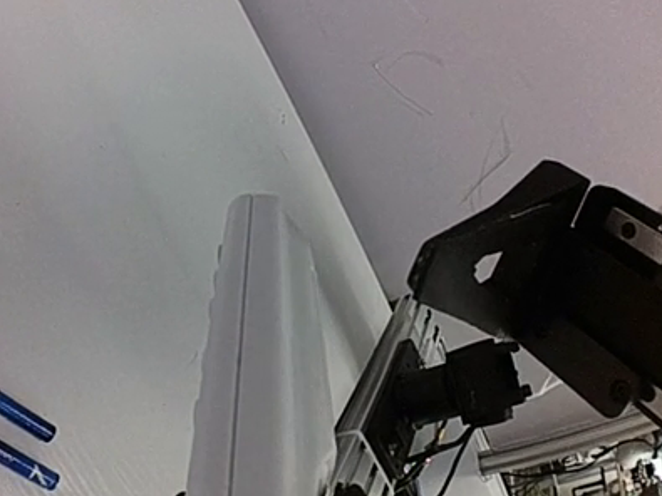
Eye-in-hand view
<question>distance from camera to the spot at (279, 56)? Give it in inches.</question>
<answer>28.4 in</answer>
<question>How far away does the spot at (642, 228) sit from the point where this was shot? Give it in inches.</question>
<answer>7.3 in</answer>
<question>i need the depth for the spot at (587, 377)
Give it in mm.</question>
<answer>188 mm</answer>
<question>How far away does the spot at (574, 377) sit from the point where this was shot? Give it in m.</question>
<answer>0.193 m</answer>
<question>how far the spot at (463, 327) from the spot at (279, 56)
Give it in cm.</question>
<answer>45.3 cm</answer>
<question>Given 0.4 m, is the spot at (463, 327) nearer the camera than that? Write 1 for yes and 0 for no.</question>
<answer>0</answer>
